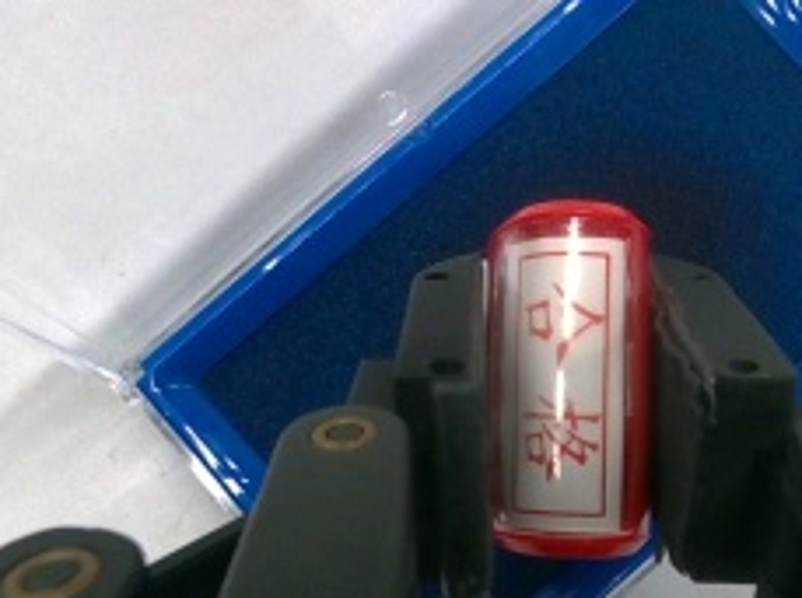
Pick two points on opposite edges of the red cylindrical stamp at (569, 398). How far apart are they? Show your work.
Actual size ≈ 4.8 cm
Edges: (569, 201), (569, 554)
Size in pixels = 554 - 201 = 353 px
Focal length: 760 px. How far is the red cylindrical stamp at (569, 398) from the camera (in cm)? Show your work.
Distance from the camera = focal length · actual size / size in pixels = 760 · 4.8 / 353 = 10.3 cm
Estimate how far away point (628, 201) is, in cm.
13.2
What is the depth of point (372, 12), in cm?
14.9
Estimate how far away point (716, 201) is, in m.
0.131
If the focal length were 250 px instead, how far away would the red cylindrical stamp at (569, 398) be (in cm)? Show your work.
Distance from the camera = focal length · actual size / size in pixels = 250 · 4.8 / 353 = 3.4 cm
